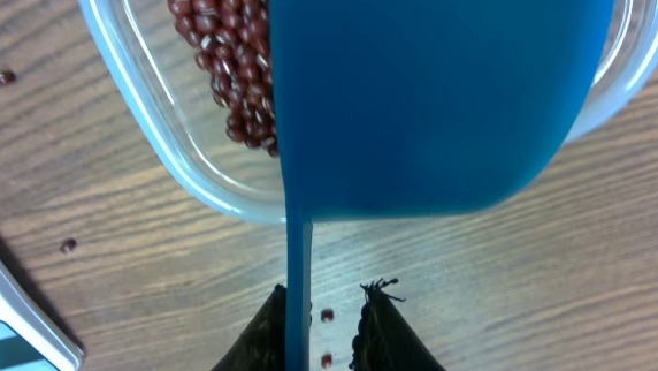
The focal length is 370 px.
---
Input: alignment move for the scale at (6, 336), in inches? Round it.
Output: 7 inches to the left / 4 inches down.
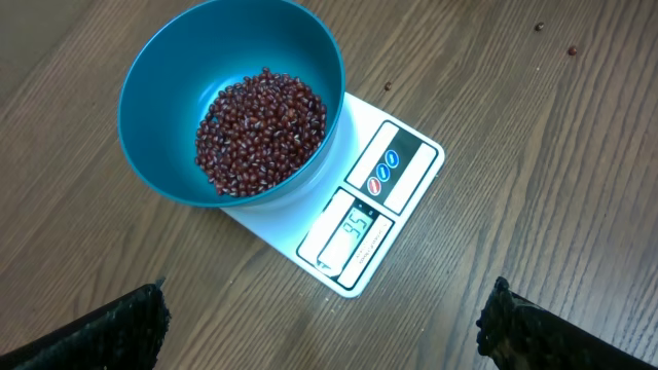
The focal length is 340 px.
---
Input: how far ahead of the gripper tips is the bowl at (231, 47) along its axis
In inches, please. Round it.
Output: About 10 inches.
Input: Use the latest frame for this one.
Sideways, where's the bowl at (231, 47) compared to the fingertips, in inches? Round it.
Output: 3 inches to the left.
